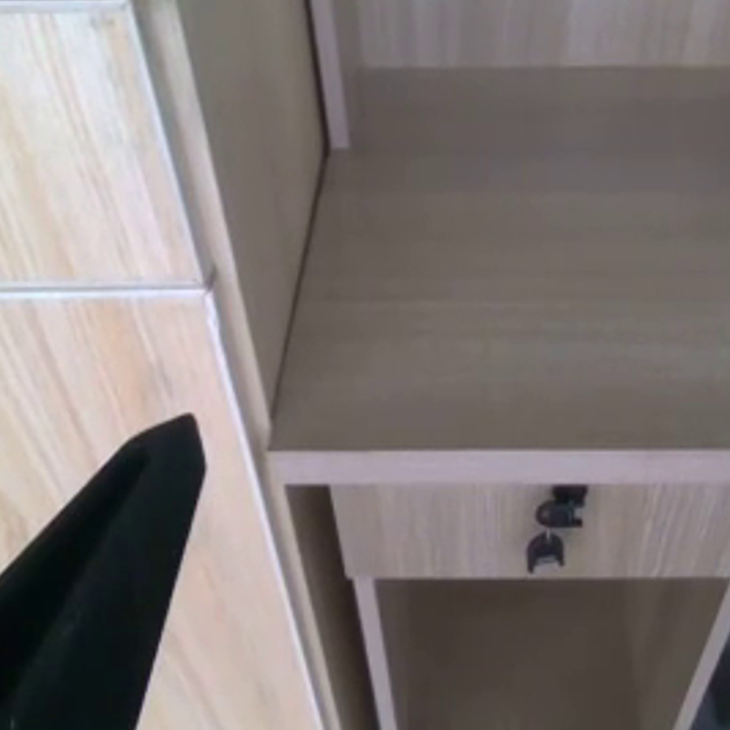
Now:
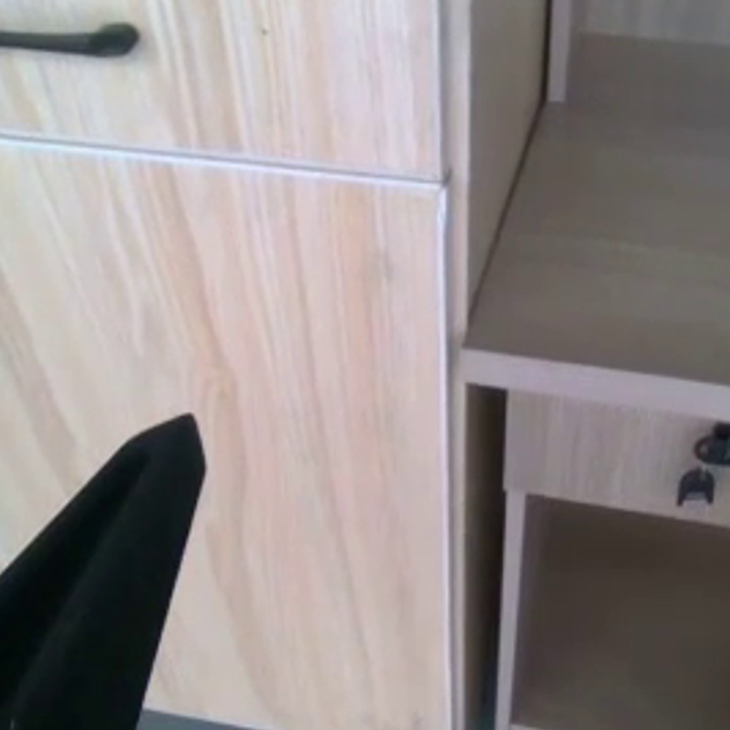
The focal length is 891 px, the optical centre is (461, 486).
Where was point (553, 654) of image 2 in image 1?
[441, 705]
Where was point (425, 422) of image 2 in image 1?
[245, 529]
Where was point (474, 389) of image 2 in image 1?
[293, 490]
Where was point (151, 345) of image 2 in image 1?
out of view
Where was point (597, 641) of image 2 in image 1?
[483, 682]
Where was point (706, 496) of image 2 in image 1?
[557, 557]
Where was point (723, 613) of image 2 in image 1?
[603, 629]
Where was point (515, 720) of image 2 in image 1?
out of view
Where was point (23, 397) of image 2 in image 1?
out of view
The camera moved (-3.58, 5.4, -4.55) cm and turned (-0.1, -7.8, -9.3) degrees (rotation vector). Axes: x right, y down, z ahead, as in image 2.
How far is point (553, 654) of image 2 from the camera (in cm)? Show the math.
In image 1: (441, 705)
Lens distortion: small
Corrected for the turn = (441, 705) rotated by (0.1, 7.8, 9.3) degrees = (527, 708)
Shift in y = 708 − 654 = 54 px
Pixels from centre = 708 − 486 = 222 px
Depth = (focal length × move down − pixels from centre × move ahead) / shift = (891 × 5.4 − 222 × (-4.55)) / 54 = (4811.4 − (-1010.1)) / 54 = 5821.5 / 54 = 107.8 cm
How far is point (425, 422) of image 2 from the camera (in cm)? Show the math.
In image 1: (245, 529)
Lens distortion: small
Corrected for the turn = (245, 529) rotated by (0.1, 7.8, 9.3) degrees = (366, 502)
Shift in y = 502 − 422 = 80 px
Pixels from centre = 502 − 486 = 16 px
Depth = (focal length × move down − pixels from centre × move ahead) / shift = (891 × 5.4 − 16 × (-4.55)) / 80 = (4811.4 − (-72.8)) / 80 = 4884.2 / 80 = 61.1 cm
